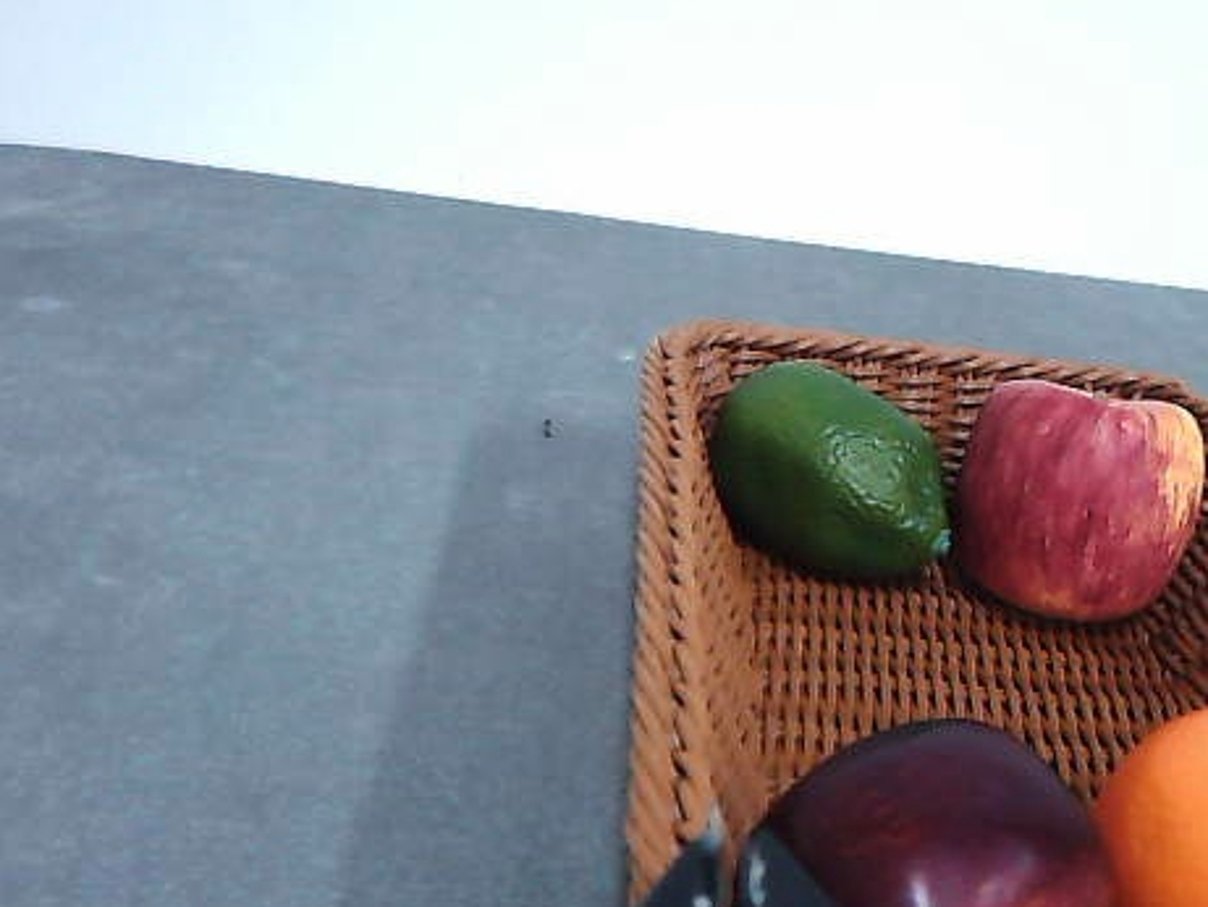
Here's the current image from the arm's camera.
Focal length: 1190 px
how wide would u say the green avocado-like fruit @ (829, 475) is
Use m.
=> That'd be about 0.057 m.
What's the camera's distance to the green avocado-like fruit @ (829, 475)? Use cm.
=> The depth is 35.1 cm.
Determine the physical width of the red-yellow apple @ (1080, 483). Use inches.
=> About 2.7 in, judging by the image.
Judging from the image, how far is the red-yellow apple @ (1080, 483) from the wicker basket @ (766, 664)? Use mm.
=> That's roughly 102 mm.
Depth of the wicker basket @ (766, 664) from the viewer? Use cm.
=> Around 33.7 cm.
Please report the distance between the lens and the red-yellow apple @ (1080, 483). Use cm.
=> Its depth is about 33.6 cm.
